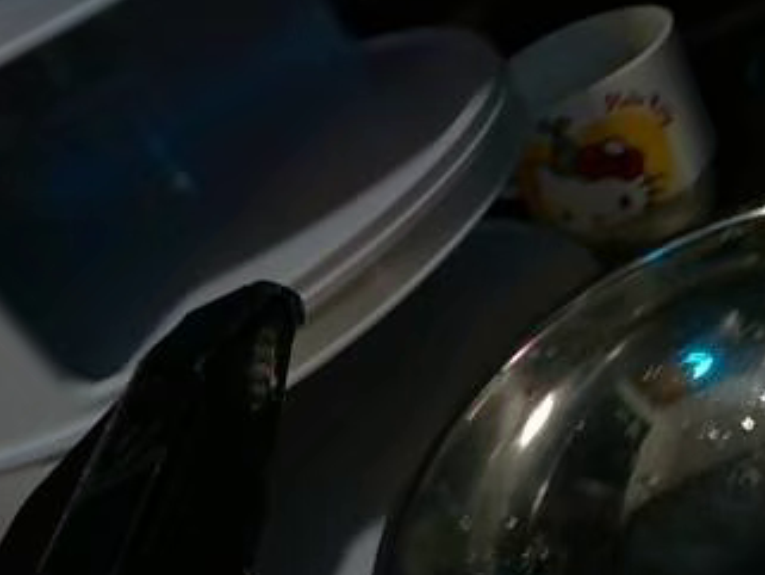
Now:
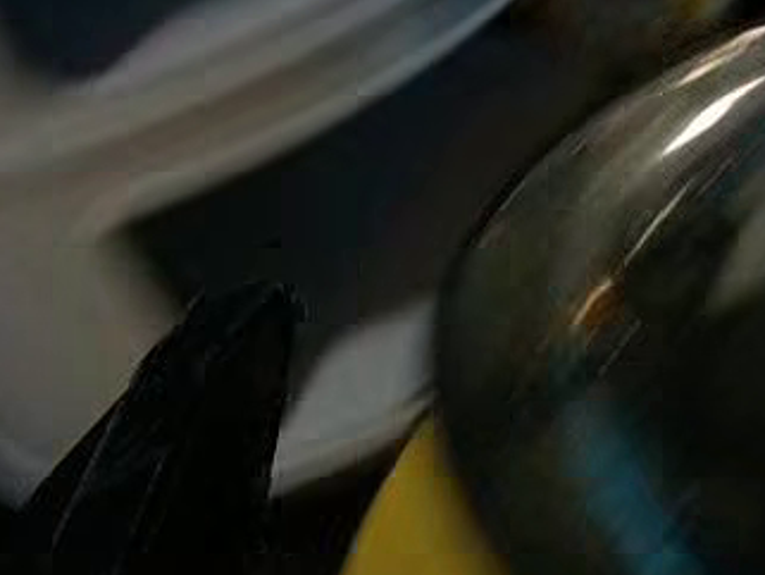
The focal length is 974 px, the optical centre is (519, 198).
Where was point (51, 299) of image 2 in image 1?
hidden
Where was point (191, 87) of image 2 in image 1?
hidden
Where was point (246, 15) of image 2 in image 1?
[254, 278]
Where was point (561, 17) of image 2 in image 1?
[547, 213]
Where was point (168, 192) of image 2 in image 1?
hidden
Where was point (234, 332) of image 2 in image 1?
on the gripper
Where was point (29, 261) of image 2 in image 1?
hidden
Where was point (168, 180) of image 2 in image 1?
hidden
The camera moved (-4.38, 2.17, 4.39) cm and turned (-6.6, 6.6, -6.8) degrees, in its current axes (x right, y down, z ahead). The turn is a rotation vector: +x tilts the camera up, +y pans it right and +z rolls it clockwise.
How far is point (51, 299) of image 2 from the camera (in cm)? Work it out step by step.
Same point in image 1: hidden, so can't triangulate
Estimated depth ≈ 19.6 cm
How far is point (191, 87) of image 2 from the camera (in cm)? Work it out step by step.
Same point in image 1: hidden, so can't triangulate
Estimated depth ≈ 19.5 cm
